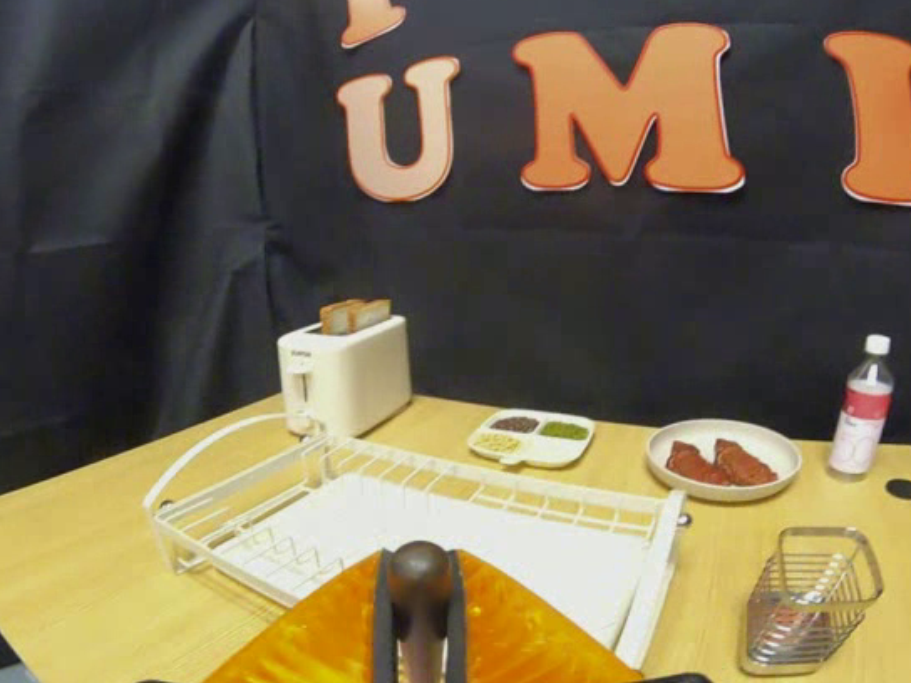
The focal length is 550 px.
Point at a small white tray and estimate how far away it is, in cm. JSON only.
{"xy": [514, 447], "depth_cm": 66.0}
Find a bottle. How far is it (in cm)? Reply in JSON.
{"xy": [864, 410], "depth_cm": 44.8}
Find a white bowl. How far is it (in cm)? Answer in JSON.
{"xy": [769, 444], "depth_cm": 56.9}
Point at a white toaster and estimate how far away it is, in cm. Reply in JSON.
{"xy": [344, 372], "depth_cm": 67.4}
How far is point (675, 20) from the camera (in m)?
0.634
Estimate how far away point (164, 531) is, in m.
0.385
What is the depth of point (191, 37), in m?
0.965
